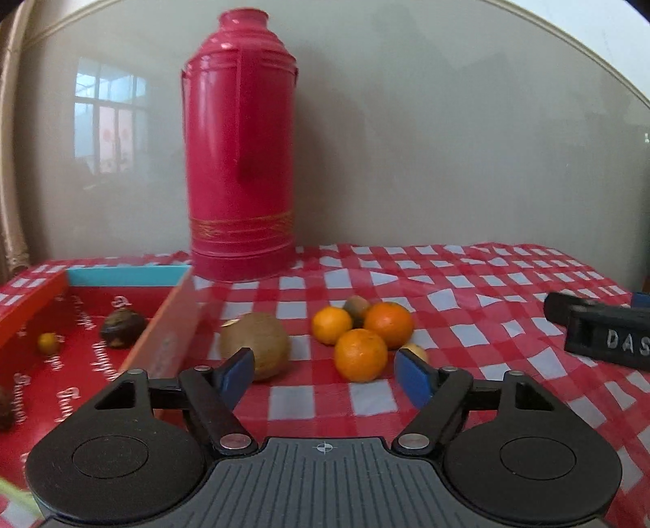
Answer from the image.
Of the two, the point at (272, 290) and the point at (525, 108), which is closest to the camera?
the point at (272, 290)
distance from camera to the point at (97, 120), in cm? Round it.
approximately 38 cm
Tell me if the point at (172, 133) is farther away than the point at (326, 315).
yes
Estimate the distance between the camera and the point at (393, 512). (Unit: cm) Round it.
approximately 4 cm
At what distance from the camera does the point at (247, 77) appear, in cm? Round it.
approximately 24 cm
